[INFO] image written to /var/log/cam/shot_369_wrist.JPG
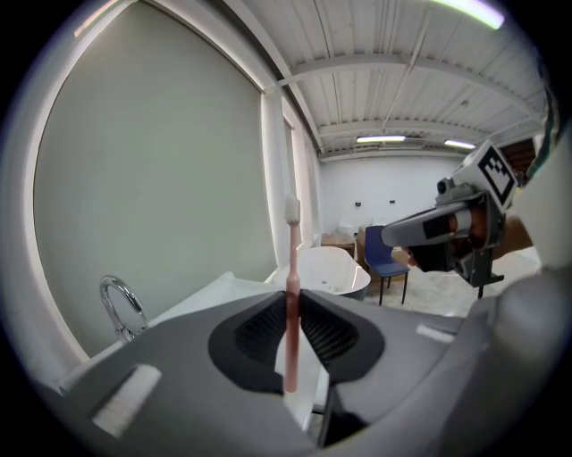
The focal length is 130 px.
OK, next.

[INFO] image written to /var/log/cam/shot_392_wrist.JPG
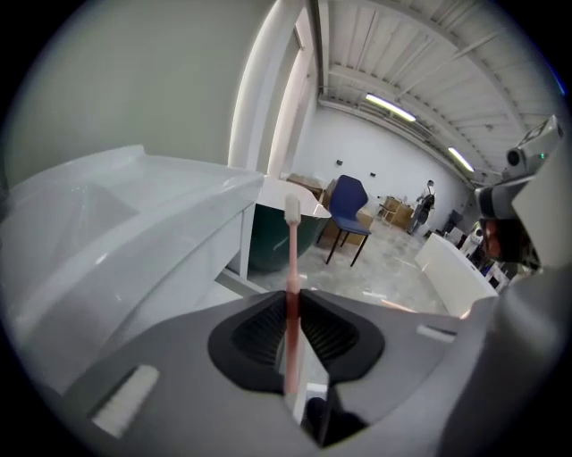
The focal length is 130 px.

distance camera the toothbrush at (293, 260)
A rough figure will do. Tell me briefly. Maybe 0.11 m.
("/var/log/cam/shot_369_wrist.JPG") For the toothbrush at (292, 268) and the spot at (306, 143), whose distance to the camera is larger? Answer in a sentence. I think the spot at (306, 143).
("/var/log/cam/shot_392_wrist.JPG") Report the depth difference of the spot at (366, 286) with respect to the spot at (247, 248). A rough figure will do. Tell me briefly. About 0.86 m further away.
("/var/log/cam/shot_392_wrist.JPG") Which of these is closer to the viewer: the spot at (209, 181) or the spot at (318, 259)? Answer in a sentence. Pretty sure it's the spot at (209, 181).
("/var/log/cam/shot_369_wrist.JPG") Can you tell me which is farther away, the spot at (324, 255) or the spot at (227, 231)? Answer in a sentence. The farther one is the spot at (324, 255).
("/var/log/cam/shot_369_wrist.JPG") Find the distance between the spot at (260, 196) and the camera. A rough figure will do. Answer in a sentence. I'd estimate 1.25 m.
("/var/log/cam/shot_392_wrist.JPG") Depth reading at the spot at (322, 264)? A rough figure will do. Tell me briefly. Looks like 1.30 m.
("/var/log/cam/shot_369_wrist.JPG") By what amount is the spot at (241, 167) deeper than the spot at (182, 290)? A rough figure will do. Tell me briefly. Roughly 0.48 m.
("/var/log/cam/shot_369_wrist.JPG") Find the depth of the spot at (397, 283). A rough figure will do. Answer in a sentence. It's 1.50 m away.
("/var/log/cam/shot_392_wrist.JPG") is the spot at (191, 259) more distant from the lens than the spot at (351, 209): no
